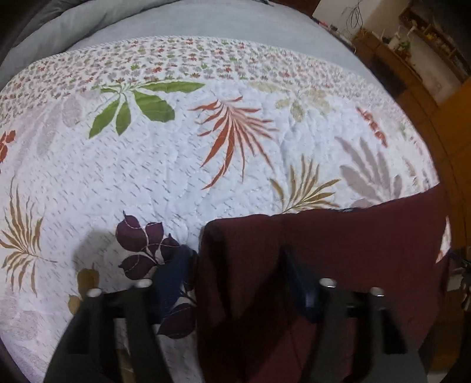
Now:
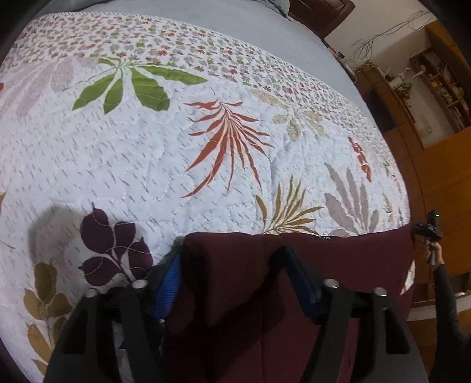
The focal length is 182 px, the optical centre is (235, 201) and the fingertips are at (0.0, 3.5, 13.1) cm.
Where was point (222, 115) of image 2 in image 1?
[225, 112]
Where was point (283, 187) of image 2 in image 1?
[296, 167]
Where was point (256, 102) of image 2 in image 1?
[256, 93]
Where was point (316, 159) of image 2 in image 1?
[326, 134]
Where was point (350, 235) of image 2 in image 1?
[373, 204]
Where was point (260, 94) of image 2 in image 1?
[258, 85]
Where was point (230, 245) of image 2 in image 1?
[249, 228]
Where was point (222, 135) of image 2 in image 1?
[228, 130]
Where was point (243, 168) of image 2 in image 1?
[254, 156]
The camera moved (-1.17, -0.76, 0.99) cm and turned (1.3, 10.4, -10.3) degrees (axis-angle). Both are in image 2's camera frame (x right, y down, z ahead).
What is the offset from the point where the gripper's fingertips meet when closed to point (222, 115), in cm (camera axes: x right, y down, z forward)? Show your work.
Same point in image 1: (225, 112)
Lens distortion: too large to triangulate
Estimated depth ≈ 15.5 cm
Right of the camera ≈ -1.2 cm
Down from the camera ≈ -7.9 cm
Offset = (right, down, depth) - fingertips = (-1.2, -7.9, 15.5) - (0.0, 3.5, 13.1) = (-1.2, -11.4, 2.4) cm
Would closing now pinch that exact spot? no
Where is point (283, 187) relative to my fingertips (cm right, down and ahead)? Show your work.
Same point in image 1: (296, 167)
Lens distortion: too large to triangulate
Estimated depth ≈ 16.1 cm
Right of the camera ≈ 4.4 cm
Down from the camera ≈ -1.3 cm
Offset = (right, down, depth) - fingertips = (4.4, -1.3, 16.1) - (0.0, 3.5, 13.1) = (4.4, -4.8, 3.0) cm
Would closing now pinch that exact spot? no
